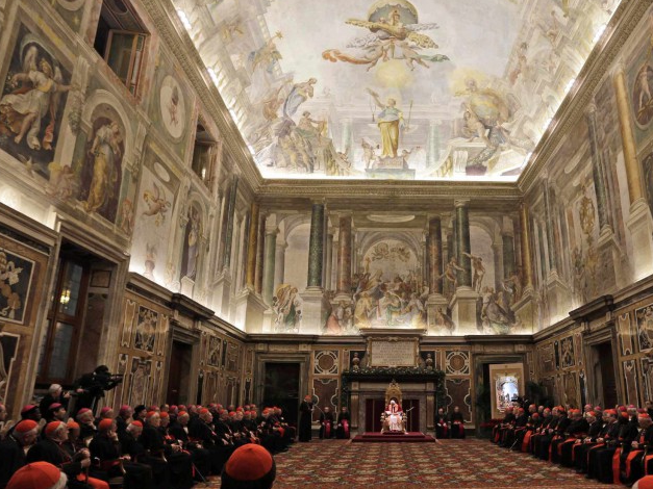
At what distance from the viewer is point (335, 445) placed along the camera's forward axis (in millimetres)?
14830

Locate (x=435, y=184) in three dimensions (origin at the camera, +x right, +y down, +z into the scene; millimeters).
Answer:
(4678, -2520, 20945)

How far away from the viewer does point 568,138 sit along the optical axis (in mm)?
15454

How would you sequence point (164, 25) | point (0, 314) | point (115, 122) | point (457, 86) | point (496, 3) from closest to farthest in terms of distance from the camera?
point (0, 314)
point (115, 122)
point (164, 25)
point (496, 3)
point (457, 86)

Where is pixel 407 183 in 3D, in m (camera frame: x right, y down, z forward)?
(3.50, -2.55, 21.09)

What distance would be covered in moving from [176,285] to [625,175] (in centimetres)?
1159

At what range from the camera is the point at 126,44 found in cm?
1265

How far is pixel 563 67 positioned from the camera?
1482 centimetres

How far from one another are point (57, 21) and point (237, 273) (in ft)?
36.2

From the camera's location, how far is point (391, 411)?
16911 millimetres

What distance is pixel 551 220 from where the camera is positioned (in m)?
16.9

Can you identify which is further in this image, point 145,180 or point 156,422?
point 145,180

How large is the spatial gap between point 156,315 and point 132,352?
4.43 ft

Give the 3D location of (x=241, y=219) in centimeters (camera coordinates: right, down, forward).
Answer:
(-310, -92, 1985)

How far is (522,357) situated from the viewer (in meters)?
18.5

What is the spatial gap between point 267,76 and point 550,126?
9844 mm

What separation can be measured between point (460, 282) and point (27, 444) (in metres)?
16.8

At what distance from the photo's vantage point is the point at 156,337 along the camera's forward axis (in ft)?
39.9

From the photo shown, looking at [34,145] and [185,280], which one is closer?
[34,145]

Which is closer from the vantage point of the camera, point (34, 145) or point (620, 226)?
point (34, 145)

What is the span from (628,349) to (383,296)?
1089 centimetres

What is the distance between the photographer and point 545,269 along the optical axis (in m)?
17.7

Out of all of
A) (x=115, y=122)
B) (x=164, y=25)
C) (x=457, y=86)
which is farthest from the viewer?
(x=457, y=86)
